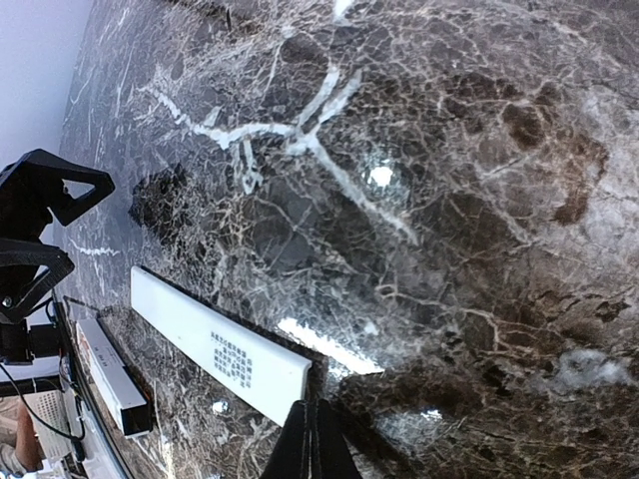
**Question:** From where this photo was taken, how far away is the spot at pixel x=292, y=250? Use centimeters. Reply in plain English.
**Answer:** Roughly 10.7cm from the viewpoint.

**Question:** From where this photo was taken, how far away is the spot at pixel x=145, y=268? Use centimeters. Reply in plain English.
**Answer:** Roughly 18.9cm from the viewpoint.

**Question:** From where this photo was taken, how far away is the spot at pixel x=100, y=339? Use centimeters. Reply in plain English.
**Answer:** Roughly 25.7cm from the viewpoint.

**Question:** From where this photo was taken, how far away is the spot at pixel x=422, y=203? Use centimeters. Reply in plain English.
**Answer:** Roughly 7.8cm from the viewpoint.

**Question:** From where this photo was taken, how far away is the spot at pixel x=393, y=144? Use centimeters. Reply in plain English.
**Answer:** Roughly 8.2cm from the viewpoint.

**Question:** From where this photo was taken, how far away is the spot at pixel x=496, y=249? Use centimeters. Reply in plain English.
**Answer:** Roughly 6.6cm from the viewpoint.

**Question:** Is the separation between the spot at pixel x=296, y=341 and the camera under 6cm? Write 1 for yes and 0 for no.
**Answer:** 0

